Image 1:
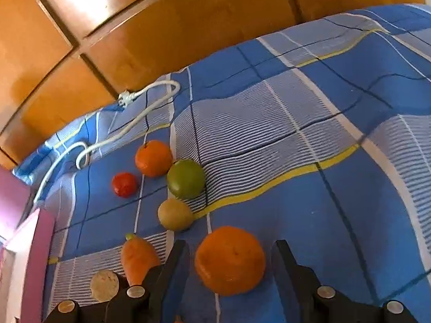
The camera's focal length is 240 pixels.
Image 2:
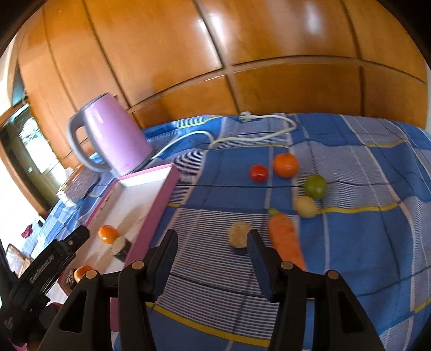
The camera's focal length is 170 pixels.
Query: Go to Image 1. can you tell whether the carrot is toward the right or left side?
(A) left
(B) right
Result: (A)
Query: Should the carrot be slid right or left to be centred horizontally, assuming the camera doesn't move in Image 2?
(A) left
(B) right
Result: (A)
